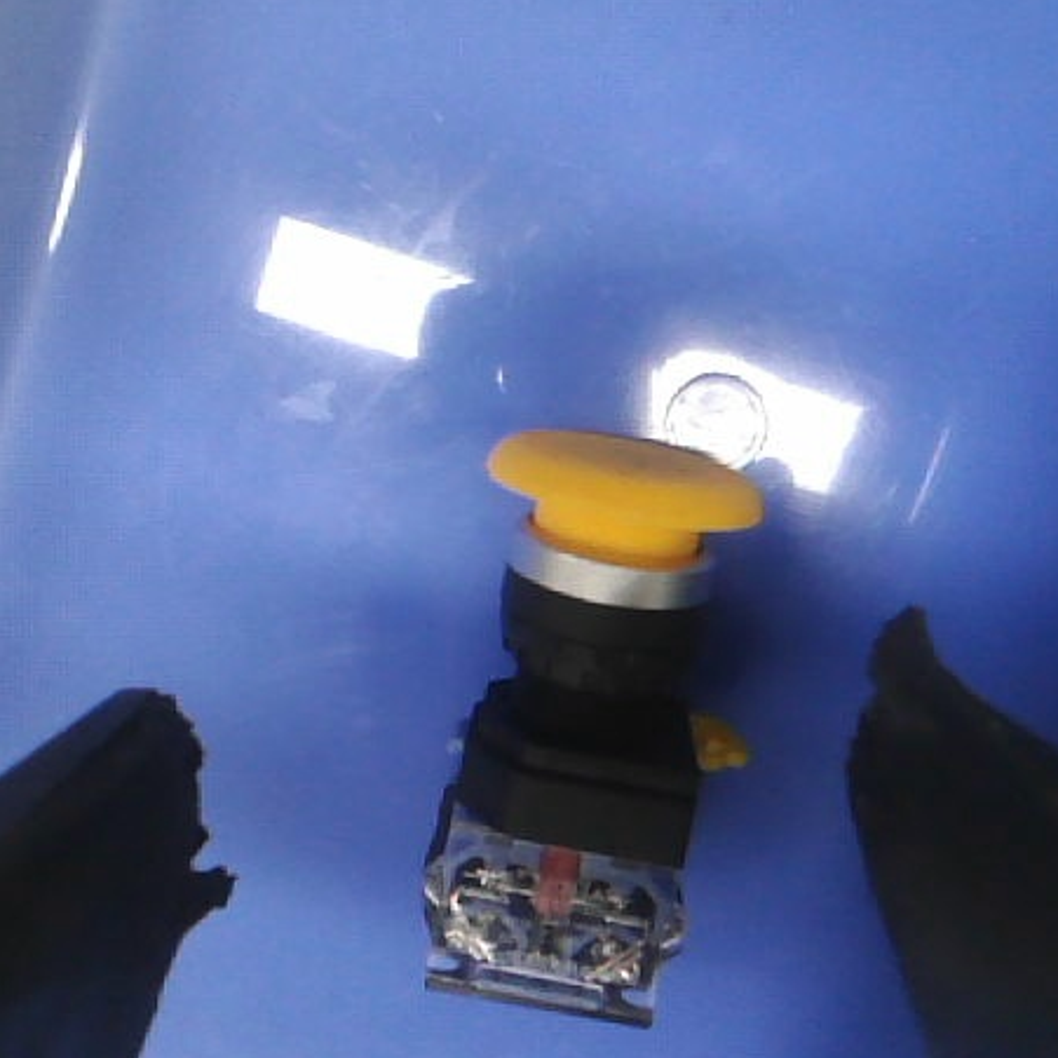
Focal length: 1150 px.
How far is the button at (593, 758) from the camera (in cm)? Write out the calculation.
Physical size ≈ 7.8 cm
Edge pixels: (554, 1010), (644, 440)
Apparent size = sqrt((644 - 554)^2 + (1010 - 440)^2) = 577 px
Distance from the camera = focal length * physical size / apparent size = 1150 * 7.8 / 577 = 15.5 cm
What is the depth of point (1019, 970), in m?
0.09
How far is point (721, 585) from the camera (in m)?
0.18
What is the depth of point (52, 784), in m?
0.09
